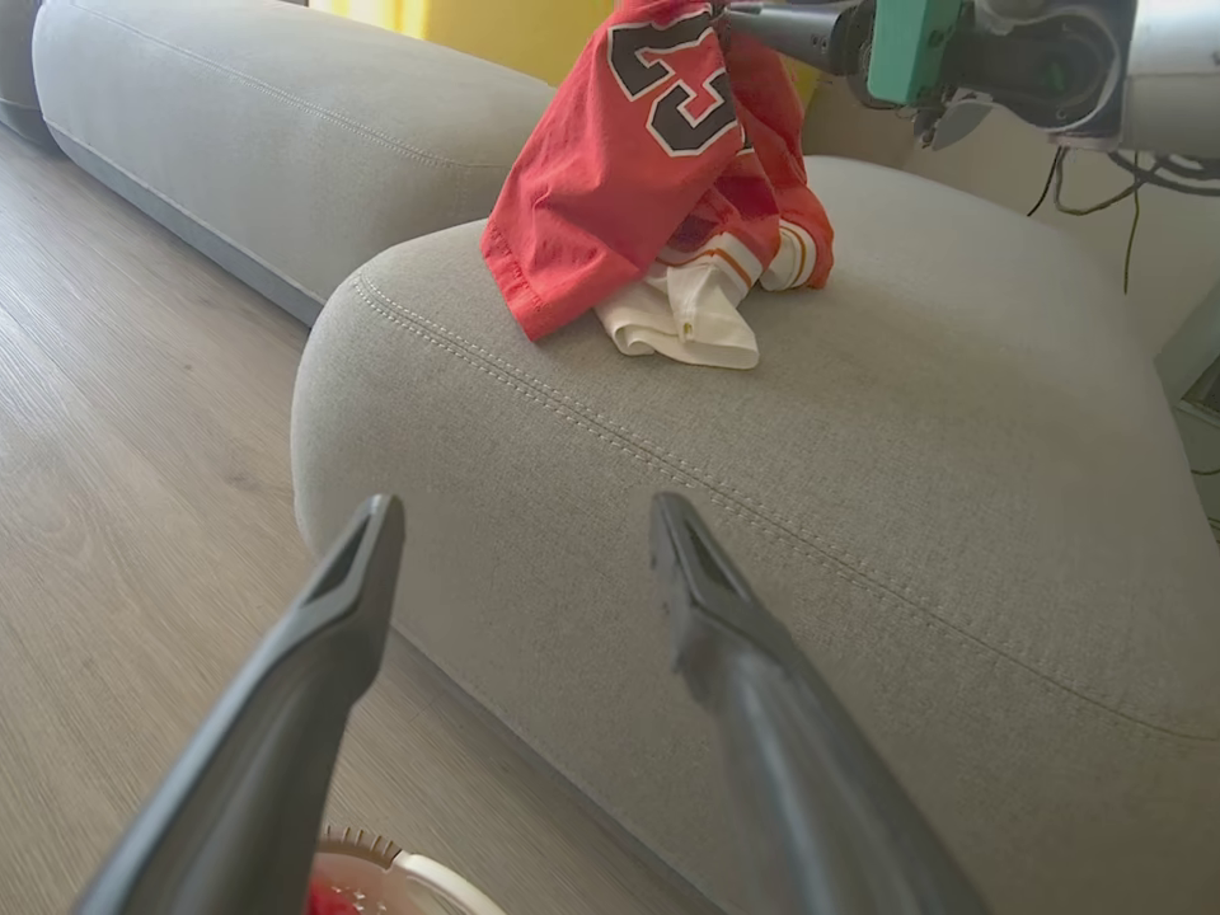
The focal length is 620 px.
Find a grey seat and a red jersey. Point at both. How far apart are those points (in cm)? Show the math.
Grey seat: at (815, 445), depth ~ 32.0 cm
Red jersey: at (650, 167), depth ~ 34.0 cm
Difference across the image ~ 17.3 cm
Depth difference = 34.0 - 32.0 = 2.0 cm
Straight-line distance = sqrt(difference across the image**2 + depth difference**2) = sqrt(17.3**2 + 2.0**2) = 17.4 cm
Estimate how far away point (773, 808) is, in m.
0.07
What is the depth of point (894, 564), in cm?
28.5
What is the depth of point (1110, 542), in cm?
29.5
